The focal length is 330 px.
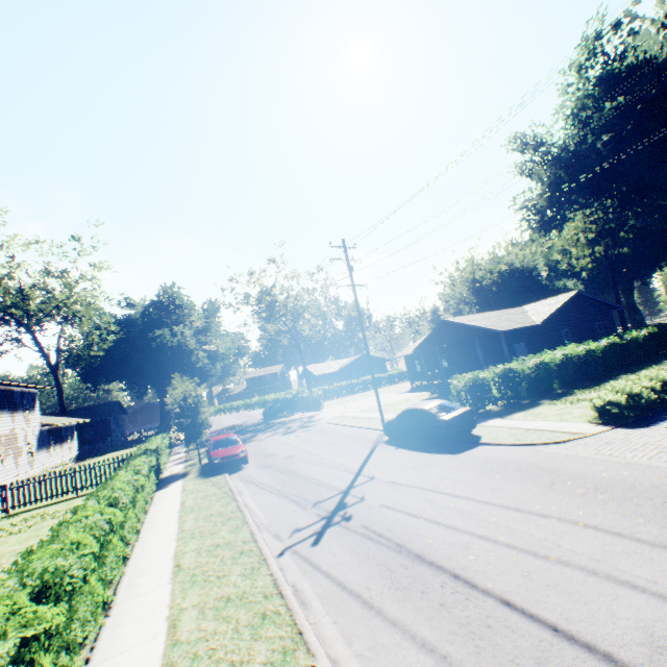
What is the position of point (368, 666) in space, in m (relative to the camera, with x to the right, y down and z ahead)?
(0.46, 4.36, 4.37)

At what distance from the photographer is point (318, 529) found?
859 centimetres

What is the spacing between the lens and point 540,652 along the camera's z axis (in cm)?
405

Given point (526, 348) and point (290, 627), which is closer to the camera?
point (290, 627)

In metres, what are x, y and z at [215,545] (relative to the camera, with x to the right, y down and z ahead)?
(-3.07, 5.51, 8.66)

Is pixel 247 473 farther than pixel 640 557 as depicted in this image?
Yes

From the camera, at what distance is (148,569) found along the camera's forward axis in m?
8.12

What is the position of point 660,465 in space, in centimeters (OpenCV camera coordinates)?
(798, 322, 814)

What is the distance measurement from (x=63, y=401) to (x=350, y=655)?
51.5 metres

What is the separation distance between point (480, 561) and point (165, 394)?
67413 millimetres

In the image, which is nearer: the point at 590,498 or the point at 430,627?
the point at 430,627

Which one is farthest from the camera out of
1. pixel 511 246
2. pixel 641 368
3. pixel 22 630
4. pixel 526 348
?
pixel 511 246

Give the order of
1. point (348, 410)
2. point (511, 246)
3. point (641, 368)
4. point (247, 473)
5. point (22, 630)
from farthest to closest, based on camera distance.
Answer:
point (511, 246)
point (348, 410)
point (641, 368)
point (247, 473)
point (22, 630)

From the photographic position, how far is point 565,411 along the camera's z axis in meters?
15.4

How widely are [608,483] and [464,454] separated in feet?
15.5

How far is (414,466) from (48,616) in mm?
10148

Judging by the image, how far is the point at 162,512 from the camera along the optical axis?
1249 cm

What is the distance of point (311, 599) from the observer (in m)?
5.93

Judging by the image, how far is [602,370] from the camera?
2317 cm

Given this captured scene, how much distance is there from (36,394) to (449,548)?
125 ft

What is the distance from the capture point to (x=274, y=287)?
1834 inches

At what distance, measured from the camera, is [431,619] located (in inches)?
193

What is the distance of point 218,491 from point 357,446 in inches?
269
